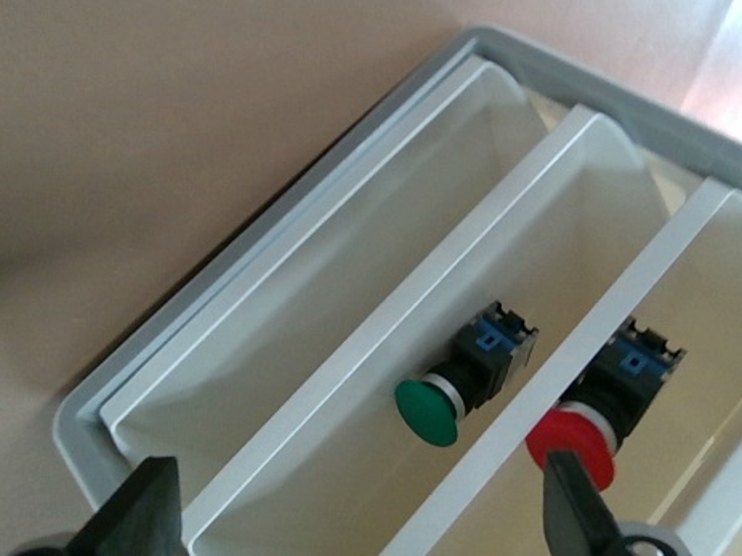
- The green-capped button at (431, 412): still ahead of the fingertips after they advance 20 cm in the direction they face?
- no
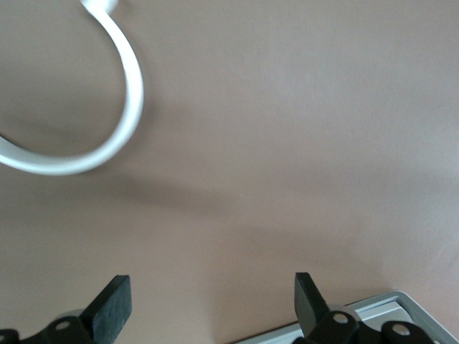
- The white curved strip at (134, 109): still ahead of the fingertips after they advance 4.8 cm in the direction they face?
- yes
